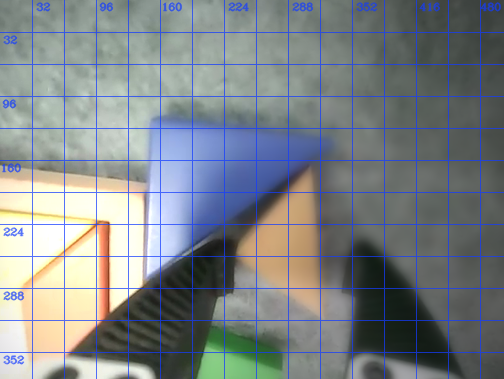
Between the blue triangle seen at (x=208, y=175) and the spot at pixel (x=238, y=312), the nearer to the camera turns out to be the blue triangle seen at (x=208, y=175).
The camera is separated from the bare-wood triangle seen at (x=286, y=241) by 110 millimetres.
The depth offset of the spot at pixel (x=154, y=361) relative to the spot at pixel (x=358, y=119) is -28 millimetres.
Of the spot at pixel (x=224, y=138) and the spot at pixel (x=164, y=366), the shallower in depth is the spot at pixel (x=164, y=366).
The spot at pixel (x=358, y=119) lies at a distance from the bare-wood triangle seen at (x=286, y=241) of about 40 millimetres.
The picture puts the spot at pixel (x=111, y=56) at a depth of 102 millimetres.
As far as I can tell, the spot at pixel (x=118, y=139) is 110 millimetres from the camera.
